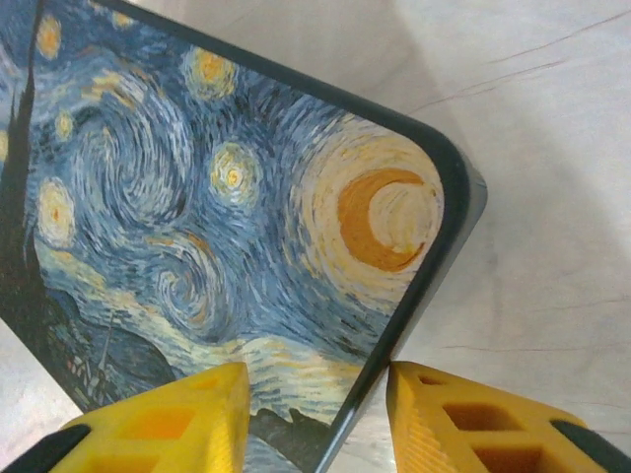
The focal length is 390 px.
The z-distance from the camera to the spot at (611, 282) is 119 millimeters.
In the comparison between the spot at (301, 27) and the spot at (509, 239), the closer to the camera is the spot at (509, 239).
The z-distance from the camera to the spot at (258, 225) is 86 millimeters.
